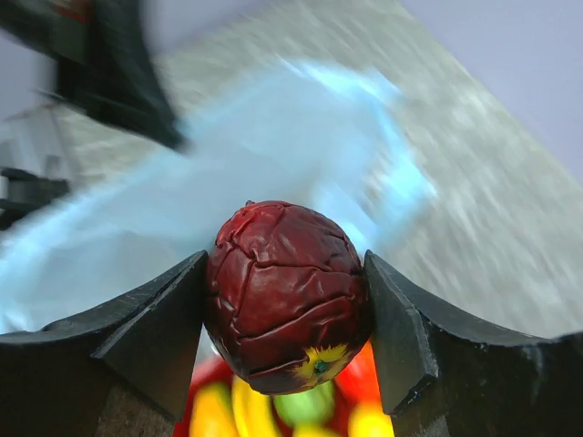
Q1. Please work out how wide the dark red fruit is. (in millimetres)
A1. Around 57 mm

